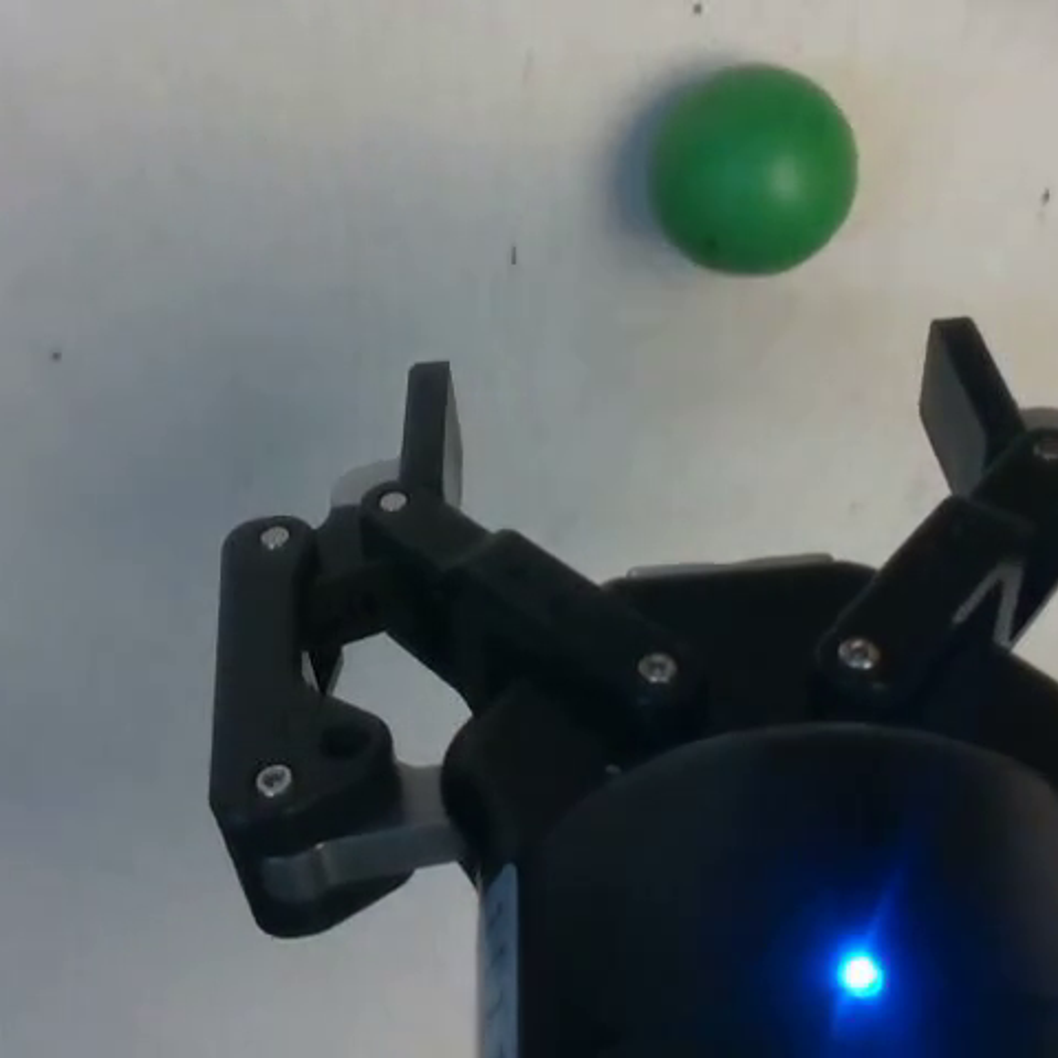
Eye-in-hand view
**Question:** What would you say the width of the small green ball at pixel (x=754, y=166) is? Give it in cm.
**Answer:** 4.3

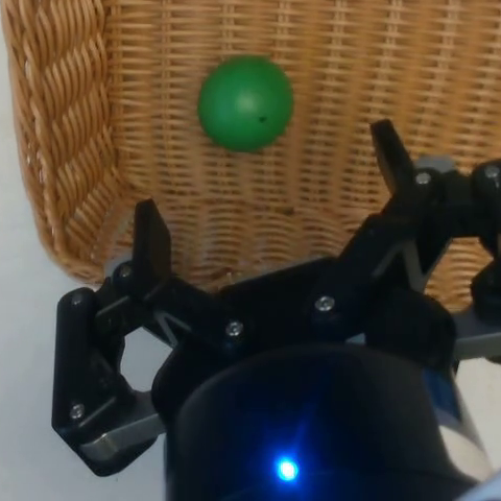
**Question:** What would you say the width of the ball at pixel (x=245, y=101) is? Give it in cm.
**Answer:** 4.3

